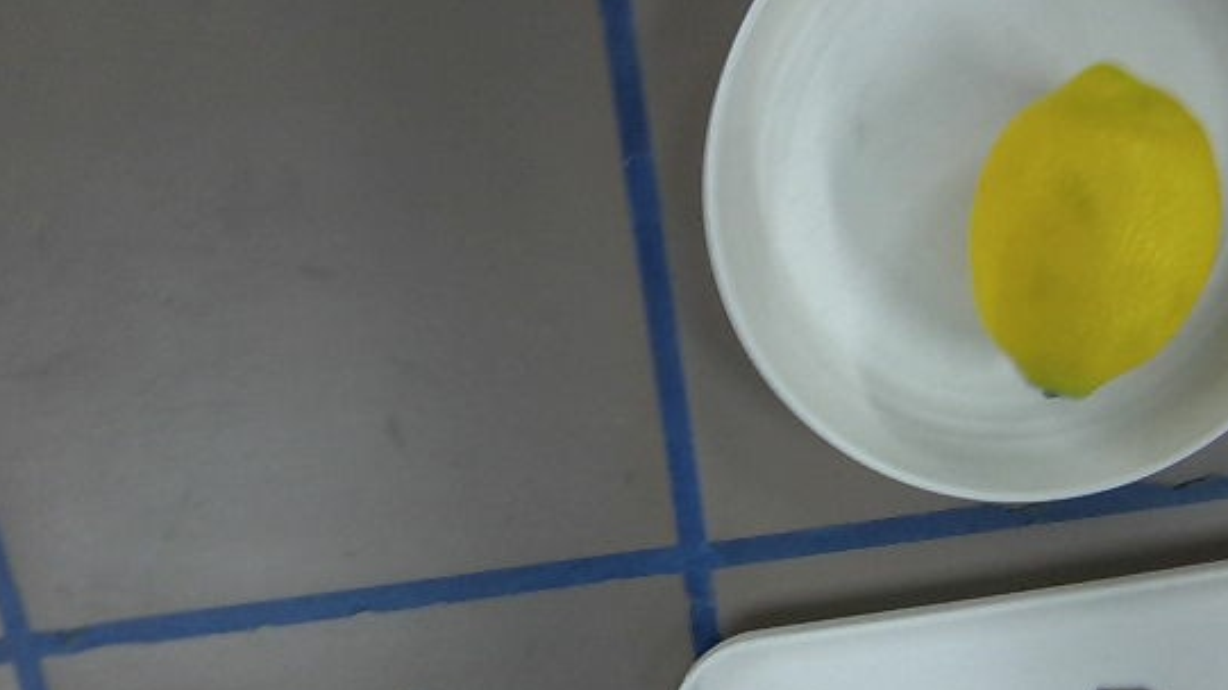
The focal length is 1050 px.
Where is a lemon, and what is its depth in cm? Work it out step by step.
Pixel: (1099, 196)
Endpoints: (1017, 367), (1165, 94)
Size in the image = sqrt((1165 - 1017)^2 + (367 - 94)^2) = 311 px
Physical size: about 8.4 cm
Depth = focal length * physical size / size in the image = 1050 * 8.4 / 311 = 28.4 cm
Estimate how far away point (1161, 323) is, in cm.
28.5
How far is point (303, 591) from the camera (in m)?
0.363
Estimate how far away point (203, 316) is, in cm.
34.1
